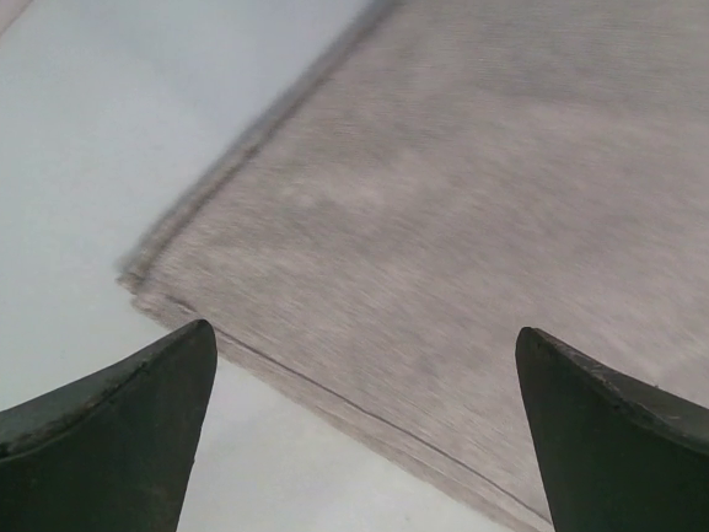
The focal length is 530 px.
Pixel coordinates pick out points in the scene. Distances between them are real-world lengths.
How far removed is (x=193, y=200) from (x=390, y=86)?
0.273ft

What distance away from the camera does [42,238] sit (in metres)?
0.19

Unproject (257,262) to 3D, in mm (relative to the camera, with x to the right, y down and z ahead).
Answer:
(-39, -1, 212)

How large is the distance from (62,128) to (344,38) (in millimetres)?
99

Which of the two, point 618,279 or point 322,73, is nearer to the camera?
point 322,73

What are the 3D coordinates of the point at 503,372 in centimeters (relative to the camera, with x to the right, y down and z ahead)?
(7.5, 5.4, 26.4)

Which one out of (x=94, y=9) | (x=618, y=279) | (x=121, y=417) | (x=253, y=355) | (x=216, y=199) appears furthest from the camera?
(x=618, y=279)

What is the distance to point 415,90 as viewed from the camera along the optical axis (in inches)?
7.68

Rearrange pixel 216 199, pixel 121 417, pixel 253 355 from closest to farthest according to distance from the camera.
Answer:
pixel 121 417, pixel 216 199, pixel 253 355

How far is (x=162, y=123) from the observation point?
18.3 cm

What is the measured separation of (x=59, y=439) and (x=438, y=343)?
18.9 cm

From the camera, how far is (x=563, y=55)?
20.1 centimetres

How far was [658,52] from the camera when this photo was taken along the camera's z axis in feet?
0.68

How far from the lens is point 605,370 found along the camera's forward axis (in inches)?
4.20

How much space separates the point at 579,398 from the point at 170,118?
0.507ft

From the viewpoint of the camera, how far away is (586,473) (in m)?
0.10

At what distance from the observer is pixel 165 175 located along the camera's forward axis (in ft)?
0.62

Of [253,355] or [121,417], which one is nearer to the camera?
[121,417]

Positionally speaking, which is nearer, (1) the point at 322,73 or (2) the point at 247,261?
(1) the point at 322,73

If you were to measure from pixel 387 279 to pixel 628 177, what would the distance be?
0.379 feet

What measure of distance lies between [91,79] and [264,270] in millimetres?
89

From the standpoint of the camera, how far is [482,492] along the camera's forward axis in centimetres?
30.2

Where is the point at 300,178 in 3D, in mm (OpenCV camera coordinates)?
(-20, -33, 201)
